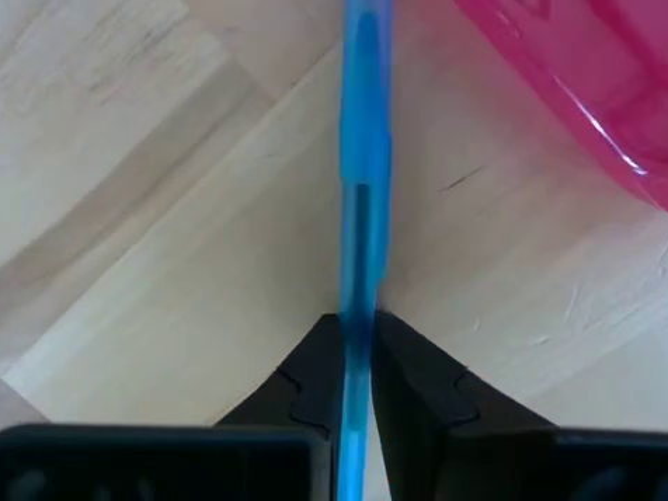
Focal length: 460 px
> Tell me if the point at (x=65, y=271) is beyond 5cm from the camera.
yep
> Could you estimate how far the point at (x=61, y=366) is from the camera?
~10.9cm
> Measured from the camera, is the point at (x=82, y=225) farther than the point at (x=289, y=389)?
yep
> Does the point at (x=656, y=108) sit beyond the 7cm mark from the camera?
yep
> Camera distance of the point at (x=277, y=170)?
~9.7cm
